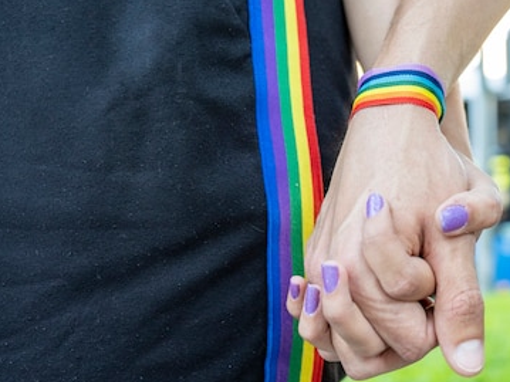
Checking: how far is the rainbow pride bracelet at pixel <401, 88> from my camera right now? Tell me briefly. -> I'd estimate 104.0 centimetres.
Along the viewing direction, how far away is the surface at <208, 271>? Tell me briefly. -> I'd say 102.4 centimetres.
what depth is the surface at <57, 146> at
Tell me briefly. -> Maybe 101.1 centimetres.
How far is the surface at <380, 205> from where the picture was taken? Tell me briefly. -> Its depth is about 97.7 centimetres.
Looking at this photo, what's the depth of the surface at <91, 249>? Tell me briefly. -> It's roughly 100.0 centimetres from the lens.
